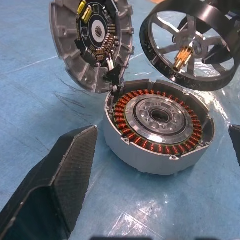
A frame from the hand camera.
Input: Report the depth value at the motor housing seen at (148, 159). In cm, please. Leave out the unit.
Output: 12.8
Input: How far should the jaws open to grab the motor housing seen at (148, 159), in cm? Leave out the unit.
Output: 8.5
